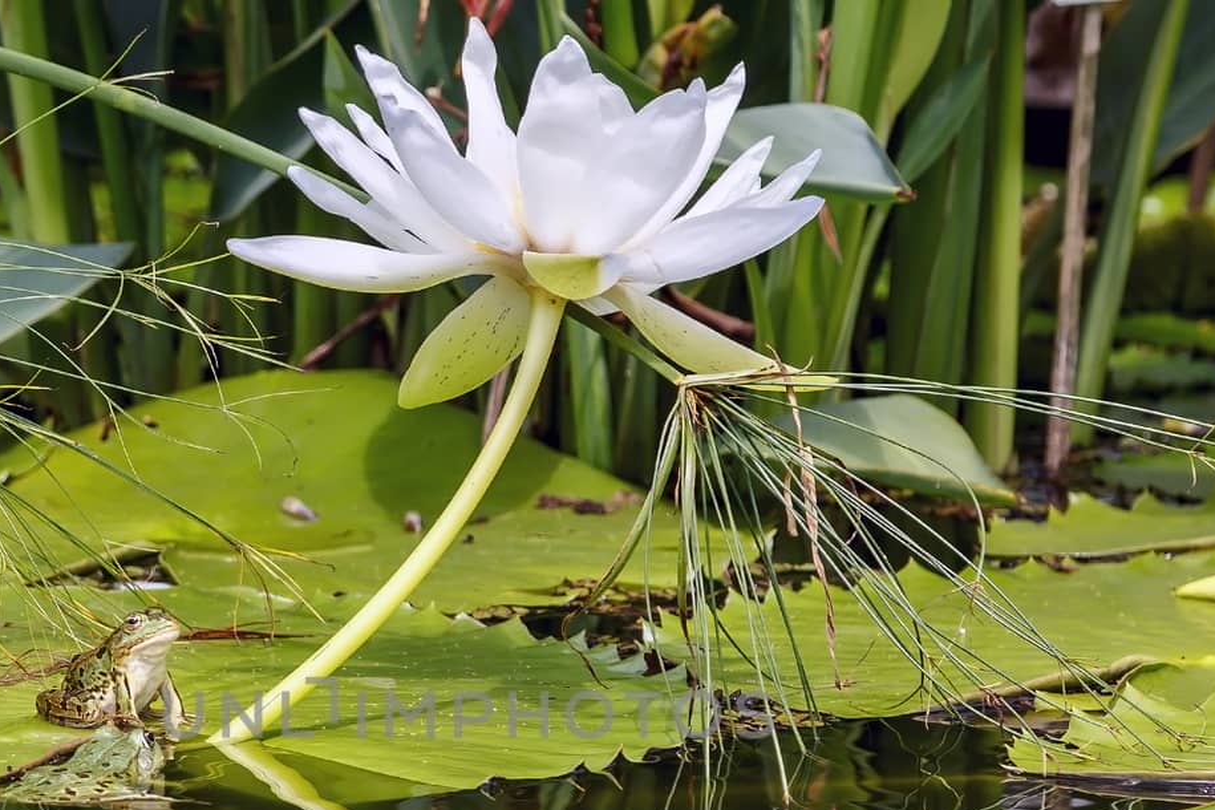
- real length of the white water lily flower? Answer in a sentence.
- The longest visible dimension of the white water lily flower is 16.4 cm.
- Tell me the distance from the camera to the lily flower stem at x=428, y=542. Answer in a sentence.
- From where the picture was taken, the lily flower stem at x=428, y=542 is about 85.1 cm away.
